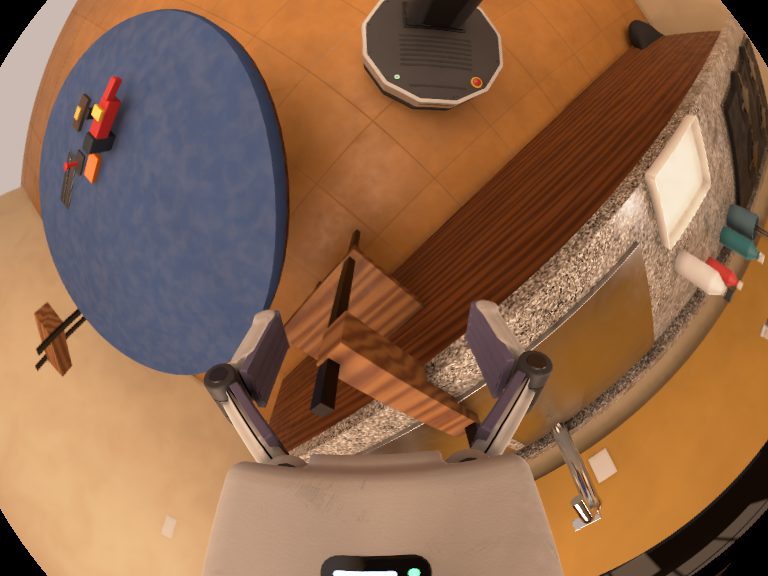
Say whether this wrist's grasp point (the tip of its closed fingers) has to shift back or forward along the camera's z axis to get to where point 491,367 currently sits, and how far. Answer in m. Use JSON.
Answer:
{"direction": "back", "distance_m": 0.030}

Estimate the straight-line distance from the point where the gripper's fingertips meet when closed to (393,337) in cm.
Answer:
87.7

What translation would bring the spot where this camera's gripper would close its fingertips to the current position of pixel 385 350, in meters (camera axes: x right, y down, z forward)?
(0.007, 0.105, 0.384)

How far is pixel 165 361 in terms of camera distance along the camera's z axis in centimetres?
72.4

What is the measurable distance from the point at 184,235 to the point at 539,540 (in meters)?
0.735

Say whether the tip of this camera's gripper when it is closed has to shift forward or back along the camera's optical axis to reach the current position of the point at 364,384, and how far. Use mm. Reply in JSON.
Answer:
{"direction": "forward", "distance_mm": 349}

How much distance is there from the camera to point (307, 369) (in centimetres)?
152.3

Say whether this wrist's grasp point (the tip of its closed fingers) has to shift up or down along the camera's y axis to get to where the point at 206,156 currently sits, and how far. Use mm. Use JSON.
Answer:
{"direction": "up", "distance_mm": 302}

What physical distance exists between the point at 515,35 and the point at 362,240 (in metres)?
1.401

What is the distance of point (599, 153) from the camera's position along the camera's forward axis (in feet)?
2.027

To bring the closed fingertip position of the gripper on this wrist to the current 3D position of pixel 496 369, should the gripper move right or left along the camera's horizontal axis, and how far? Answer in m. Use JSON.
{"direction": "right", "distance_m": 0.050}

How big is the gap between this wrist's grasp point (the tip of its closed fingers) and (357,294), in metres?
0.800

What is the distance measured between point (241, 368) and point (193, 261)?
0.634 meters

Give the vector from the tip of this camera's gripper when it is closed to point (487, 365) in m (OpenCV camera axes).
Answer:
(0.050, 0.015, -0.027)

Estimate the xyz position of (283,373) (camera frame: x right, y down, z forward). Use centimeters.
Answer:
(-73.1, 62.2, 178.0)

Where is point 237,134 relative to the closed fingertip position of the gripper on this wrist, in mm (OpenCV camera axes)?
(-294, -332, 290)

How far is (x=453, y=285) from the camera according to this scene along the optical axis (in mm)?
898

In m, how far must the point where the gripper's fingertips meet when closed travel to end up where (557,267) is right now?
0.470

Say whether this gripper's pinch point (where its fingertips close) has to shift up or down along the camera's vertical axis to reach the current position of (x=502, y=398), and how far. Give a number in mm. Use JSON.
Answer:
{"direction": "down", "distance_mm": 17}

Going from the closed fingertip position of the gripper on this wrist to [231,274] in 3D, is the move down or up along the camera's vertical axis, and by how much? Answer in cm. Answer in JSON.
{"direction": "up", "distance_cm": 5.2}
